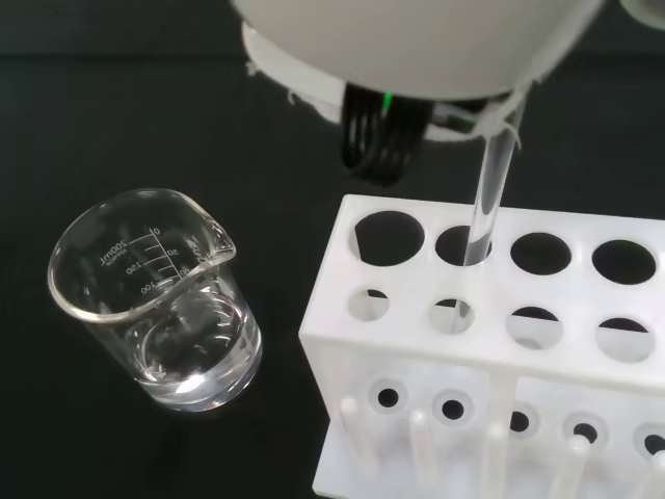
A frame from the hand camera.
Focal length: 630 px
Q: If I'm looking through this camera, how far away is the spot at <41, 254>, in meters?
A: 0.402 meters
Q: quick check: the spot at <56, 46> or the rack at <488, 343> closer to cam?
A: the rack at <488, 343>
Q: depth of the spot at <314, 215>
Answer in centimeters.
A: 38.7 centimeters
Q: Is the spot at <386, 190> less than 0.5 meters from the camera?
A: yes
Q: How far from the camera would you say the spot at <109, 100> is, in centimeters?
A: 49.2 centimeters
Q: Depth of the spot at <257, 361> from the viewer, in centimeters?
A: 32.4 centimeters
